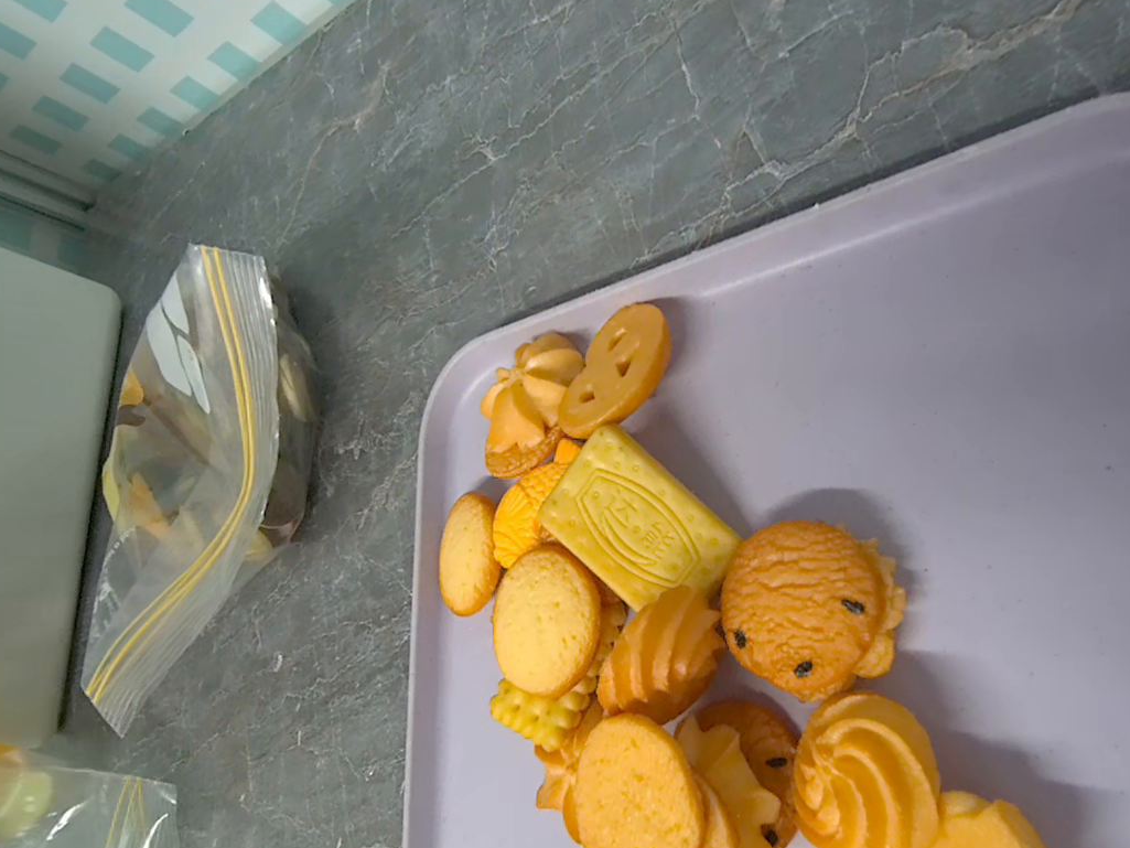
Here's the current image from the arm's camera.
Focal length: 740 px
Query: Getting the tray at x=1001, y=365 to the ziploc bag at x=207, y=461 means moving it which way on screen, right or left?
Result: Left.
Query: The tray at x=1001, y=365 stays put while the ziploc bag at x=207, y=461 is moved to it. Is that move closer to the camera or farther from the camera?
Result: Closer.
